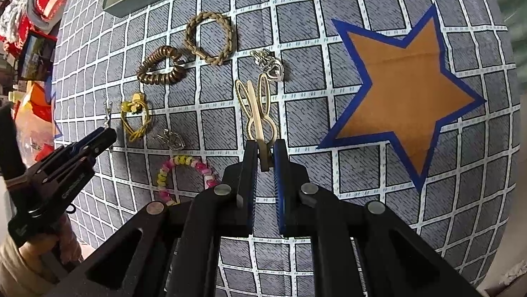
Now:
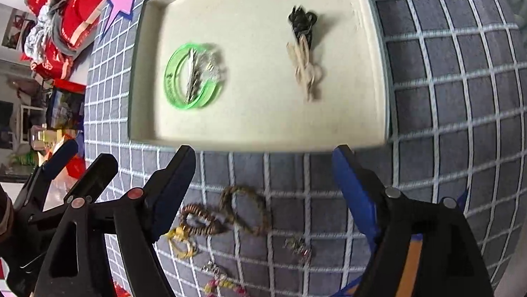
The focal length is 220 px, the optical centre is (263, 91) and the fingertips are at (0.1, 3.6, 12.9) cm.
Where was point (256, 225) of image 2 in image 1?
[220, 50]
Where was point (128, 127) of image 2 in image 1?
[105, 0]
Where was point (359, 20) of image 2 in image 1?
out of view
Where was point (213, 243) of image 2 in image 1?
[171, 97]
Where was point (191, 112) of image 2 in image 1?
out of view
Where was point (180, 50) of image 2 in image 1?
out of view
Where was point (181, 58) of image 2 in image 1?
out of view
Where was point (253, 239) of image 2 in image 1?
[216, 72]
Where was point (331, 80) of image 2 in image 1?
out of view
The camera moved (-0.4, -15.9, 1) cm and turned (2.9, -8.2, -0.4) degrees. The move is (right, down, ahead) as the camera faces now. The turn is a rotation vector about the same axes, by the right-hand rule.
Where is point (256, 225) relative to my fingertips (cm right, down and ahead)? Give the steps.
In image 1: (220, 50)
Lens distortion: too large to triangulate
Estimated depth ≈ 18.9 cm
Right of the camera ≈ -0.7 cm
Down from the camera ≈ 13.2 cm
From the fingertips = (right, down, depth) - fingertips = (-0.7, 13.2, 18.9) - (0.1, 3.6, 12.9) = (-0.8, 9.6, 6.0) cm
If I closed now, would that point be between the fingertips? no
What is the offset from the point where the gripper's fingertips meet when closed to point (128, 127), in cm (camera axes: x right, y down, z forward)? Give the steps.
In image 1: (105, 0)
Lens distortion: too large to triangulate
Estimated depth ≈ 24.3 cm
Right of the camera ≈ -17.4 cm
Down from the camera ≈ 4.6 cm
From the fingertips = (right, down, depth) - fingertips = (-17.4, 4.6, 24.3) - (0.1, 3.6, 12.9) = (-17.5, 1.0, 11.4) cm
If I closed now, would that point be between the fingertips? no
